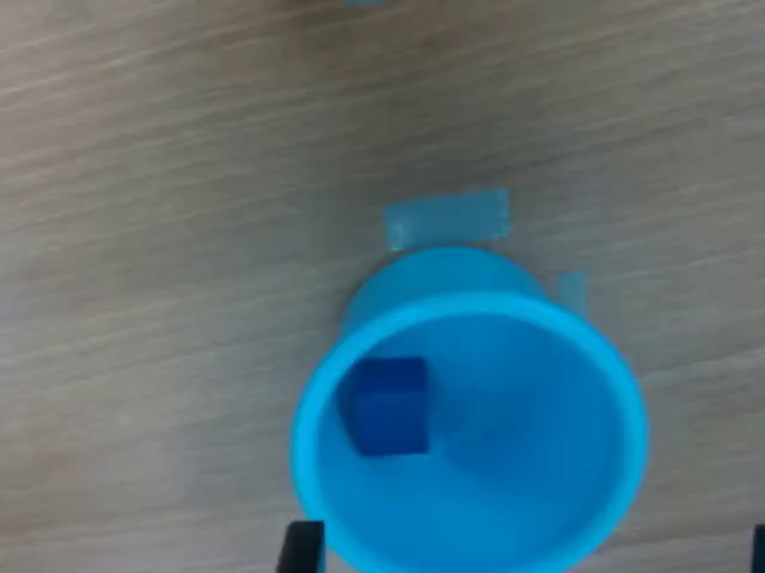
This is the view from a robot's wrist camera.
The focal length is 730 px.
Q: How much jaw opening does the blue cube require? Tell me briefly.
A: Somewhere near 3.1 cm.
